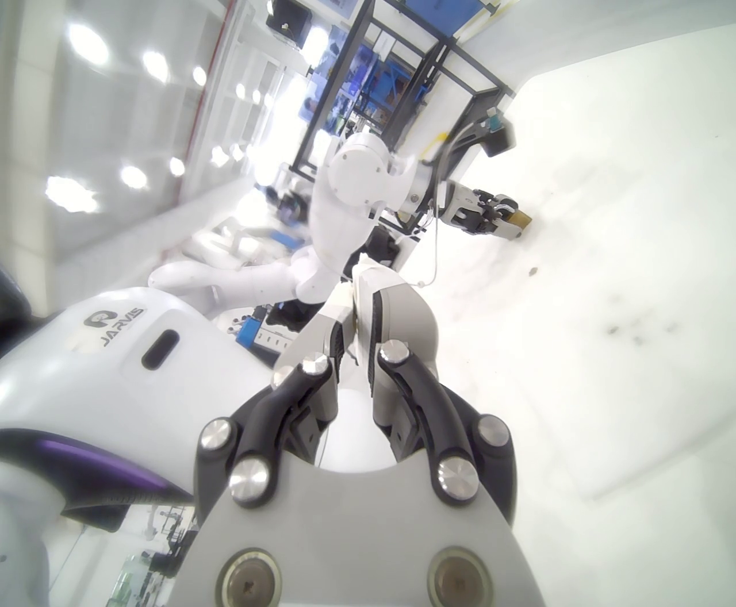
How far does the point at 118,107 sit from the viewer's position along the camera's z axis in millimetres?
3150

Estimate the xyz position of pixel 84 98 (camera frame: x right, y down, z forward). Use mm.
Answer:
(-3045, -2131, 2723)

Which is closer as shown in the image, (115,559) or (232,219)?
(115,559)

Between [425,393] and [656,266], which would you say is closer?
[425,393]

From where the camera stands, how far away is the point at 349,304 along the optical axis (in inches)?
4.67

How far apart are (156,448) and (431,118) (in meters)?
4.444

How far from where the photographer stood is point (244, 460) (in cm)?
6.1

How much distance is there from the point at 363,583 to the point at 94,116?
4729 mm

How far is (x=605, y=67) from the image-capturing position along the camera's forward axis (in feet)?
1.289

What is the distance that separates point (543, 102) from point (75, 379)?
84.6cm

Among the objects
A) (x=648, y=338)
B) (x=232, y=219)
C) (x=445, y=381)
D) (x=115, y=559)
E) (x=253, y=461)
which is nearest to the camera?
(x=253, y=461)

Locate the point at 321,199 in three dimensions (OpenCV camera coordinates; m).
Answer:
(-0.062, -0.139, 0.414)

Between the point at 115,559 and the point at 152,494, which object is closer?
the point at 152,494

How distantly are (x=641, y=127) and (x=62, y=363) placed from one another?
723 millimetres

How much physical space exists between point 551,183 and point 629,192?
13.3cm

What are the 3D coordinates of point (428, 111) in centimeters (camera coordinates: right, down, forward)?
(97.5, -267.7, 398.6)

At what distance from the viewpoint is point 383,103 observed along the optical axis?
4052 millimetres

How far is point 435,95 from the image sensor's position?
13.013 ft

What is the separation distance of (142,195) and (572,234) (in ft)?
18.106

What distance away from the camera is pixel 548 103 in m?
0.499

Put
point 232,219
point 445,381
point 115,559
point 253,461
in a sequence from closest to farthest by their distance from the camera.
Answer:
point 253,461 < point 445,381 < point 115,559 < point 232,219

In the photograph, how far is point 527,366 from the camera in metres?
0.325

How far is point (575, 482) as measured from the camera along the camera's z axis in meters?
0.228
